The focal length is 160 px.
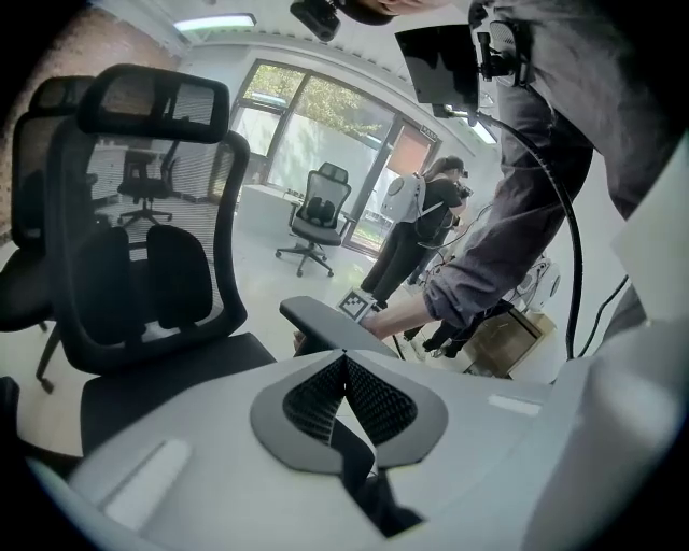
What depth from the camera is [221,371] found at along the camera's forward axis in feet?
0.93

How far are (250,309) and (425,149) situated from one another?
344.3 centimetres

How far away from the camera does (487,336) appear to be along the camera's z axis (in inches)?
50.01

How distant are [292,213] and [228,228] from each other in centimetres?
126.7

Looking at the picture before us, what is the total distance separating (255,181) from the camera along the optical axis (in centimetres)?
227.8

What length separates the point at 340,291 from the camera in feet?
5.36

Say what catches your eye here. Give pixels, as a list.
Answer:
- office chair [139, 248]

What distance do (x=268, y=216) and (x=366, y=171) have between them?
1749mm

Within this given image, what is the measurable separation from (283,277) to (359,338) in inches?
51.28

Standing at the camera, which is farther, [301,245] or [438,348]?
[301,245]

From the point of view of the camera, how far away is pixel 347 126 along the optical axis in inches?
81.18

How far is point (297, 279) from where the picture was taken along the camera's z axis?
149.9 centimetres

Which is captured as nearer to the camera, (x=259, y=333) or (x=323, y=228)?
(x=259, y=333)

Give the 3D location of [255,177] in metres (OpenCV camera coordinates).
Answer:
(-1.425, -1.559, 2.244)

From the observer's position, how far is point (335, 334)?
264 millimetres

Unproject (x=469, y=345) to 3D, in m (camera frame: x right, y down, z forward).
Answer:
(1.394, 0.814, 1.423)

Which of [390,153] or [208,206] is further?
[390,153]

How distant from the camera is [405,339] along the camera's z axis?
1290mm
